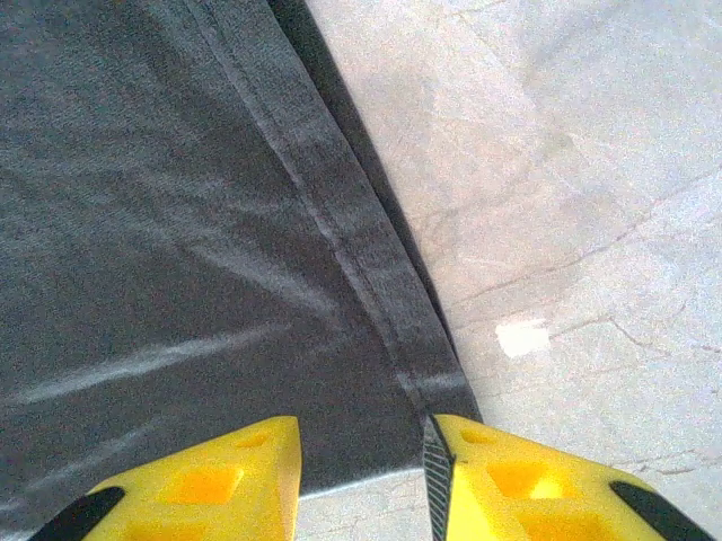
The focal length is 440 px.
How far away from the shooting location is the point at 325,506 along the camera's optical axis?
0.626ft

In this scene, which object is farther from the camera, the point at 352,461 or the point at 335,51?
the point at 352,461

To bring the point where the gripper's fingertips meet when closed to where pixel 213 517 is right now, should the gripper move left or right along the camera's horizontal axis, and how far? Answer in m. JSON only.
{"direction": "left", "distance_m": 0.020}

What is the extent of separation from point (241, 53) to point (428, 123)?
60mm

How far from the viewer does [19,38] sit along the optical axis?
0.440 feet

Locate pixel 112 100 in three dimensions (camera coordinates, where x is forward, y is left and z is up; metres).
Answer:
(0.139, 0.077, 0.054)

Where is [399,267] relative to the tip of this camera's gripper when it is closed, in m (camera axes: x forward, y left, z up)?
(0.059, -0.014, 0.037)

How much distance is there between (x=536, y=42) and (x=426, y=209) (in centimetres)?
5.7

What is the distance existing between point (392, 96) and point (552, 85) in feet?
0.16

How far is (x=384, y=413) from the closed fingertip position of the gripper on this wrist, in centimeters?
8.3

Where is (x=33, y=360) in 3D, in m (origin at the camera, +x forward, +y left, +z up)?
(0.173, 0.127, -0.035)

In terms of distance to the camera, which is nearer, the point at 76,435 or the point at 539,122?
the point at 539,122

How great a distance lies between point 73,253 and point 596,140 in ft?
0.59

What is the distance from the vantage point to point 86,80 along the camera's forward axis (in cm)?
13.7

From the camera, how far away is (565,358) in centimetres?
16.1

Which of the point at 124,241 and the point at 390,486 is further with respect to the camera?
the point at 390,486

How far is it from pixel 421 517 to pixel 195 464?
15.2cm

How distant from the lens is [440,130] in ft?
0.45

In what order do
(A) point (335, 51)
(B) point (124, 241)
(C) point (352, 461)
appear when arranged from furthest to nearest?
(C) point (352, 461), (B) point (124, 241), (A) point (335, 51)

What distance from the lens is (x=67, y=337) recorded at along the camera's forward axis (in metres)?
0.17

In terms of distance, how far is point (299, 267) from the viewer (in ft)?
0.51

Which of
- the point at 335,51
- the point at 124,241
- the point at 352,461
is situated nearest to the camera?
the point at 335,51

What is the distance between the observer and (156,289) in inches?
6.29

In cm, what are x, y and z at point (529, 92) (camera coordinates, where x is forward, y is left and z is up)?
(13.2, -5.2, 5.4)

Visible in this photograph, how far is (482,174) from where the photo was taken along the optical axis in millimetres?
141

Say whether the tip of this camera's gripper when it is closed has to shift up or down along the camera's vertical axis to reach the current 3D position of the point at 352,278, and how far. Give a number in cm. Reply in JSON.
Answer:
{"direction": "up", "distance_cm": 3.3}

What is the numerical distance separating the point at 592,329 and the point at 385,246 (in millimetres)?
80
